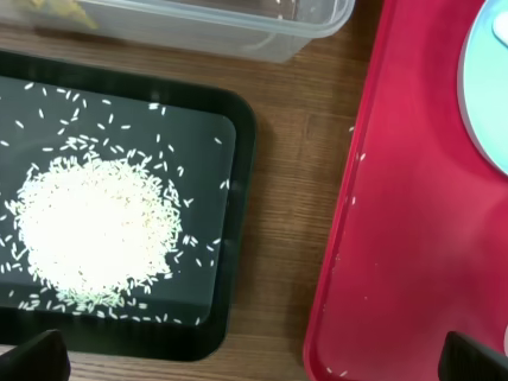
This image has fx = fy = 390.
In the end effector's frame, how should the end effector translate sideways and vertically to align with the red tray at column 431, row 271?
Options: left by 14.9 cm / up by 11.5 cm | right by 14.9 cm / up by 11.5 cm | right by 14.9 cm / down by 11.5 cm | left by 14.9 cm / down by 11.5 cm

right by 14.9 cm / down by 11.5 cm

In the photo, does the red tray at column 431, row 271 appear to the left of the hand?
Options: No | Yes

No

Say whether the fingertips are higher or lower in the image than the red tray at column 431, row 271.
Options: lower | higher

lower

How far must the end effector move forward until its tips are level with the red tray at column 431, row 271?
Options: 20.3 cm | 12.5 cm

20.3 cm

